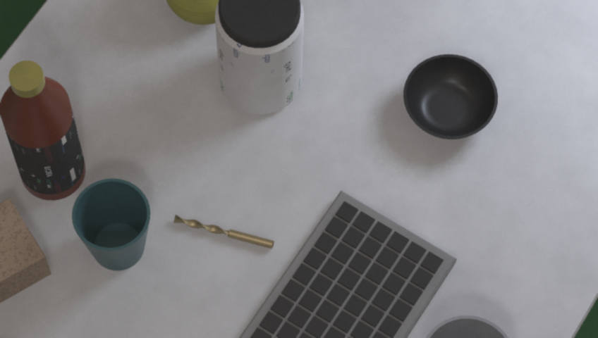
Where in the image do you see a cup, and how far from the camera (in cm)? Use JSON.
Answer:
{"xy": [113, 222], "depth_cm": 165.6}

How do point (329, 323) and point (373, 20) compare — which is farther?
point (373, 20)

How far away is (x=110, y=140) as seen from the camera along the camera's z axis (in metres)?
1.698

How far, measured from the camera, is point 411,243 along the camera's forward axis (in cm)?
164.0

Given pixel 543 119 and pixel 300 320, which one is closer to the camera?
pixel 300 320

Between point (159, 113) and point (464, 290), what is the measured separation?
1.143ft

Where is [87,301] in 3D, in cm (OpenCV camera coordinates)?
(-20.0, 12.5, 163.0)

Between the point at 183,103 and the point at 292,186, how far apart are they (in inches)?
5.54

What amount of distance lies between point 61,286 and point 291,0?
0.347 m

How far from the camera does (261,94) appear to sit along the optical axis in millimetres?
1666

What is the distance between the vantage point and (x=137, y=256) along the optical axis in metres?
1.625

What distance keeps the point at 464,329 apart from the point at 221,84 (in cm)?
35.2

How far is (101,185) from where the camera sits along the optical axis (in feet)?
5.238

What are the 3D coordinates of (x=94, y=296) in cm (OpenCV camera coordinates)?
(-19.3, 12.1, 163.2)

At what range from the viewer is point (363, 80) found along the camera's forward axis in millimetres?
1729

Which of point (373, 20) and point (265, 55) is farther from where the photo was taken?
point (373, 20)

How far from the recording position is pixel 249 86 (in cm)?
165.2

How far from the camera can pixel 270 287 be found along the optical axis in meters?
1.638
